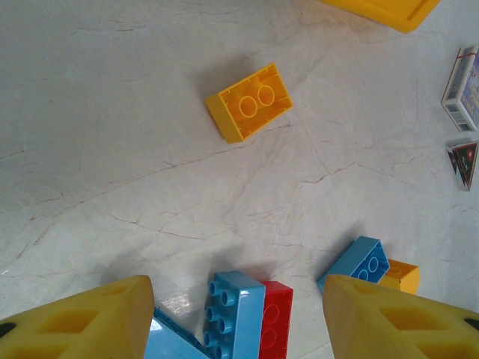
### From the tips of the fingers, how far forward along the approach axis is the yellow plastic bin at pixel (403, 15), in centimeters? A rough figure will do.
~20 centimeters

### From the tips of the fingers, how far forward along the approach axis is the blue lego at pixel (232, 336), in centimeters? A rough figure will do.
~4 centimeters

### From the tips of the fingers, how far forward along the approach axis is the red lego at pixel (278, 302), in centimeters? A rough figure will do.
~7 centimeters

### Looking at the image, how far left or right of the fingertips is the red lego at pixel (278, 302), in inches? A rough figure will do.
1 inch to the right

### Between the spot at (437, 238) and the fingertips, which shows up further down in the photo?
The fingertips

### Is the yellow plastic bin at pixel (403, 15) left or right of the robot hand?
Right

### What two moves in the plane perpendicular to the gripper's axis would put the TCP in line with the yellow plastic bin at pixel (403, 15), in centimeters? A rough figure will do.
Right: 14 centimeters, up: 9 centimeters

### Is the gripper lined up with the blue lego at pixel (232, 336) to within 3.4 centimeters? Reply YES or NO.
NO

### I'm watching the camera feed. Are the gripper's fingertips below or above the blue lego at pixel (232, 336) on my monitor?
Above

